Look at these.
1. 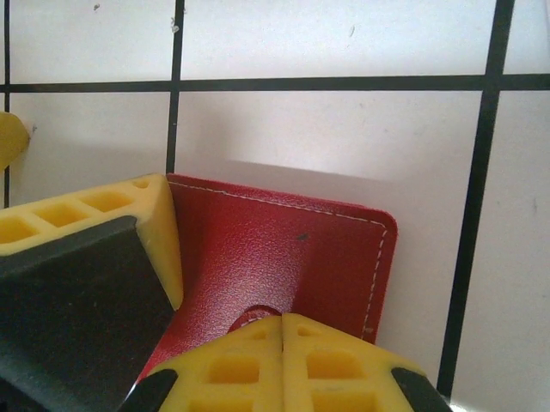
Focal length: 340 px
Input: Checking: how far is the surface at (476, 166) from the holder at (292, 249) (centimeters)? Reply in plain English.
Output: That's roughly 5.3 centimetres.
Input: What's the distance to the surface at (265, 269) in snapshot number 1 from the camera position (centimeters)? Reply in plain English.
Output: Estimated at 10.1 centimetres.
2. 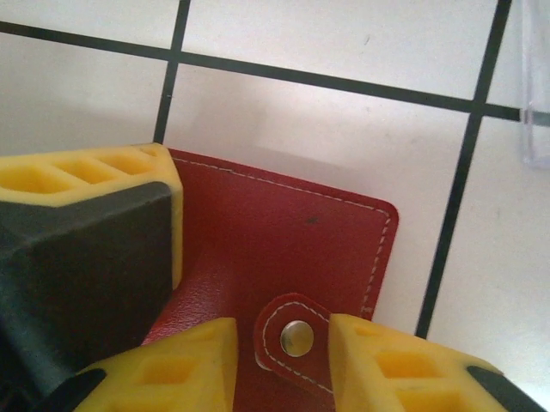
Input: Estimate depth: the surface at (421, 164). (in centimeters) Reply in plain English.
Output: 10.6 centimetres, roughly.
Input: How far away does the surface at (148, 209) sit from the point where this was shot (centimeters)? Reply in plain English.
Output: The surface at (148, 209) sits about 6.4 centimetres away.
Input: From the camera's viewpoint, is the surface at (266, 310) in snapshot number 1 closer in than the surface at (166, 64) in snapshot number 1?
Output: Yes
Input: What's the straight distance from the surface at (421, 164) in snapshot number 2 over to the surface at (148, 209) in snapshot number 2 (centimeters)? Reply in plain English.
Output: roughly 8.3 centimetres
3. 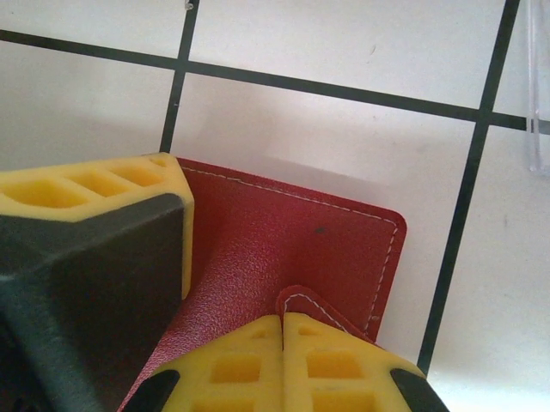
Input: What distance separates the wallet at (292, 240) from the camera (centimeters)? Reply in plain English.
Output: Approximately 10.7 centimetres.
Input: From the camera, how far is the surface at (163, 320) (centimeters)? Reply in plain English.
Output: That's 8.3 centimetres.
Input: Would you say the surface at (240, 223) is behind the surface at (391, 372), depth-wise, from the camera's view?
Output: Yes
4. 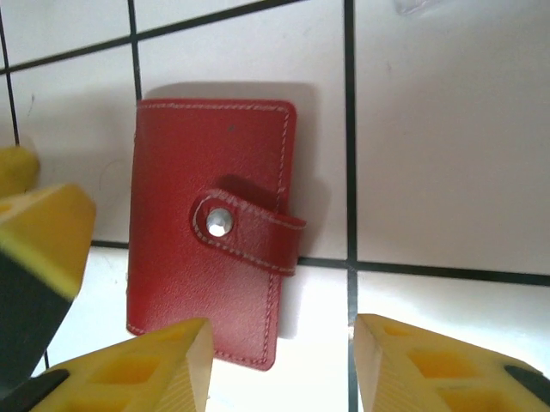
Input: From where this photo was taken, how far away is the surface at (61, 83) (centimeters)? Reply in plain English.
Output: Approximately 18.1 centimetres.
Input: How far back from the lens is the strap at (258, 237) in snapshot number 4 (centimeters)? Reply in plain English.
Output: It's 12.4 centimetres away.
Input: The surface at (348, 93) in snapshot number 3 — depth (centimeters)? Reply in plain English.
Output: About 10.9 centimetres from the camera.
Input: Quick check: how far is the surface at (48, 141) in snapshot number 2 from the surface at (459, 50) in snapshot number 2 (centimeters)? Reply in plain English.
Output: 14.4 centimetres or so.
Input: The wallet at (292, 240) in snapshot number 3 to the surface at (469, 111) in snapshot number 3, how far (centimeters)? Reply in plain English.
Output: Close to 6.8 centimetres.
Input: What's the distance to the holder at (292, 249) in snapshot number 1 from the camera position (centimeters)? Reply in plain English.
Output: I'd estimate 9.7 centimetres.
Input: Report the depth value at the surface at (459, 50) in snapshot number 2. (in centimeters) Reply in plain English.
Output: It's roughly 10.3 centimetres from the lens.
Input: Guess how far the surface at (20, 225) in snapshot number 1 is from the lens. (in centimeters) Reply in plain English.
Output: About 7.2 centimetres.
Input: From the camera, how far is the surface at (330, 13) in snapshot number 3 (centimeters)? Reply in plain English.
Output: Depth: 10.9 centimetres.
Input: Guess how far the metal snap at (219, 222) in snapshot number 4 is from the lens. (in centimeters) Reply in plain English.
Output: Estimated at 12.8 centimetres.
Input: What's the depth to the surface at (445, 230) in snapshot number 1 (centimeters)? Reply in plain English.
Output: 9.2 centimetres or so.
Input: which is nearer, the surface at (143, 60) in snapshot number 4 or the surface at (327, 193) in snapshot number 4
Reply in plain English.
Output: The surface at (327, 193) in snapshot number 4 sits closer.
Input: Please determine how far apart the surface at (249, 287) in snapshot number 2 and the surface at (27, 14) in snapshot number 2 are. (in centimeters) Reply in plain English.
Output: Looks like 12.8 centimetres.
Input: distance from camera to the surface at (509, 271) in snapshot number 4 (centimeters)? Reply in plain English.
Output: It's 10.8 centimetres away.
